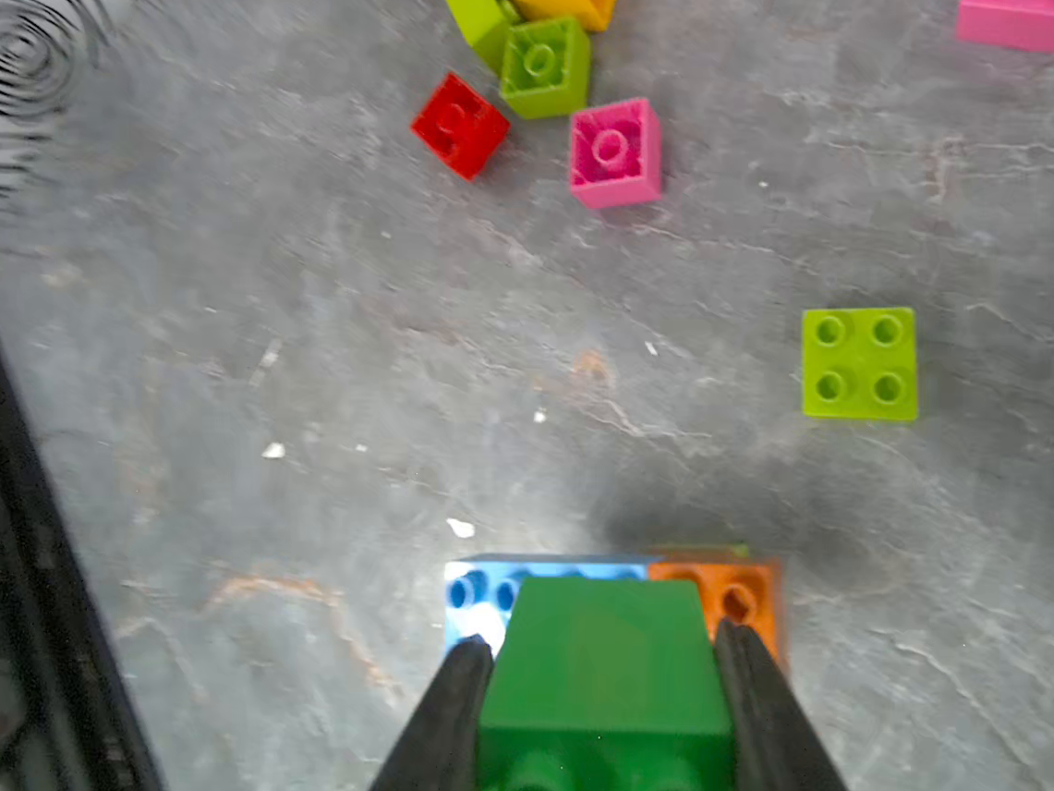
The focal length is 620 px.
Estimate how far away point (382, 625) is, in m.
0.26
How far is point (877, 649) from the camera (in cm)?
18.8
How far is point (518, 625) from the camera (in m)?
0.10
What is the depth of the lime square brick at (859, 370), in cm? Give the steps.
True span ≈ 3.2 cm
Edge pixels: (858, 309), (860, 419)
Span in the image = sqrt((860 - 858)^2 + (419 - 309)^2) = 110 px
Distance = focal length * true span / span in the image = 620 * 3.2 / 110 = 18.0 cm
